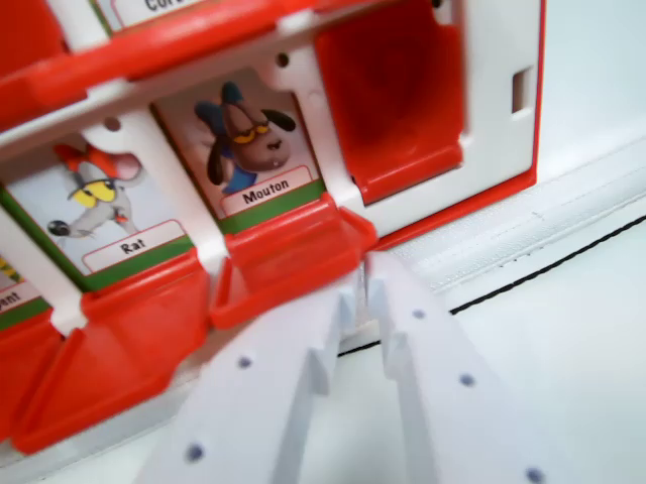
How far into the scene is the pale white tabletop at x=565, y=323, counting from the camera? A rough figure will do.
about 10 cm
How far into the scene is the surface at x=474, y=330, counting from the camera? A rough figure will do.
about 10 cm
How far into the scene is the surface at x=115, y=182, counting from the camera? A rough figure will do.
about 7 cm
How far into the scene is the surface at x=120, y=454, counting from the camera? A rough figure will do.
about 10 cm
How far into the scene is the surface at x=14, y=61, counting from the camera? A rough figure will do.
about 5 cm
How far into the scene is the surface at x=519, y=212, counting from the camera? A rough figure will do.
about 10 cm
